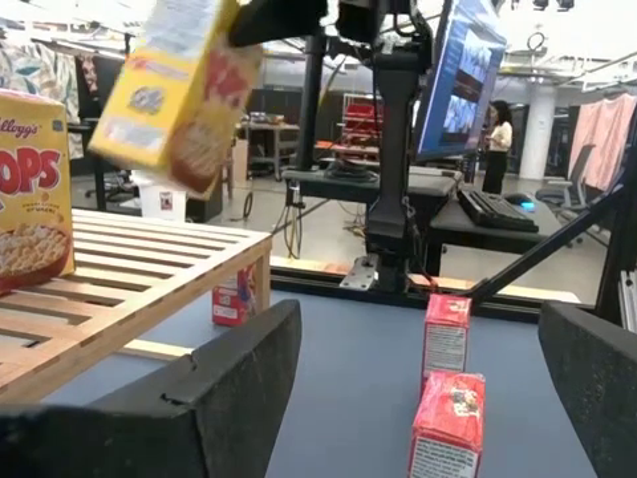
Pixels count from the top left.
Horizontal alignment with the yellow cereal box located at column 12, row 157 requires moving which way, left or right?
left
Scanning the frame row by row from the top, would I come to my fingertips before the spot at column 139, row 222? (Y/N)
N
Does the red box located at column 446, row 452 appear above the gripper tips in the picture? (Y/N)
N
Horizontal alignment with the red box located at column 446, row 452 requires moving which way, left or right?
right
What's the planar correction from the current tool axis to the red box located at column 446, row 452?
0.027 meters right, 0.146 meters down
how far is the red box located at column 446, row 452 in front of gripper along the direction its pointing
about 0.098 meters
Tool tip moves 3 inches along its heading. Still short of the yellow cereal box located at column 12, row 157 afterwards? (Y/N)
Y
